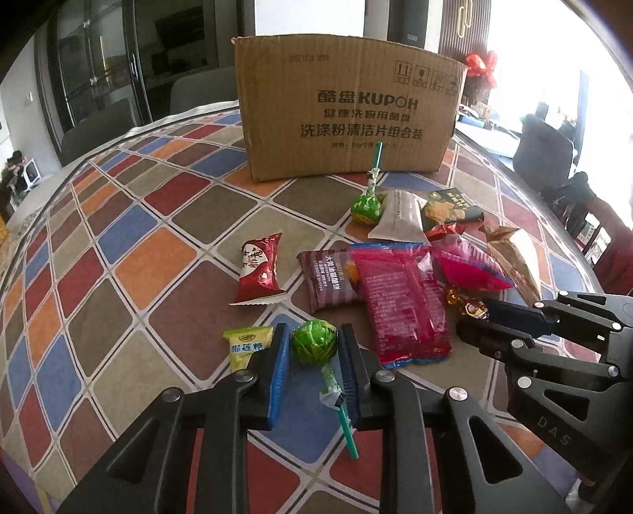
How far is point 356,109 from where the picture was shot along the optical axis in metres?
0.188

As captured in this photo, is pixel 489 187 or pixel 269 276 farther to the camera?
pixel 489 187

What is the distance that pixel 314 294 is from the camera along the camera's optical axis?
151 mm

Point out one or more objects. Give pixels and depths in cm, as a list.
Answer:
- long pink bag [403, 300]: 13.3 cm
- green lollipop [314, 342]: 10.9 cm
- brown striped pack [326, 278]: 15.4 cm
- white pouch [400, 215]: 17.3 cm
- big brown cardboard box [348, 115]: 19.2 cm
- desk [131, 253]: 18.0 cm

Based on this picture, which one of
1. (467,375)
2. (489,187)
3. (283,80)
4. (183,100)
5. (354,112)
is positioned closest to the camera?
(467,375)

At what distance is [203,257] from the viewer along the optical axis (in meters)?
0.177

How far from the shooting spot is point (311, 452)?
0.099m

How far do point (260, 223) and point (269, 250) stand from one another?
5.2 cm

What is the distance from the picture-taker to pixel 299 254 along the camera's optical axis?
6.74 inches

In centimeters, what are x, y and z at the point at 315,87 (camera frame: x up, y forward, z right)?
(15.5, 16.5, 0.1)

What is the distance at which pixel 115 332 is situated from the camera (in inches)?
5.23

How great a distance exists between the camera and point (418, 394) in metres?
0.063

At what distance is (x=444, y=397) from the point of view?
0.064m

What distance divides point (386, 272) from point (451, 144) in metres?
0.375

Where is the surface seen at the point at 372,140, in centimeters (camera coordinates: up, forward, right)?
(13.1, 21.7, 6.0)

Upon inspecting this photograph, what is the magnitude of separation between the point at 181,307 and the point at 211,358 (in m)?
0.045

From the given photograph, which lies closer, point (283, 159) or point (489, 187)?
point (283, 159)

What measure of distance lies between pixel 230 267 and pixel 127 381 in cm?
11.4
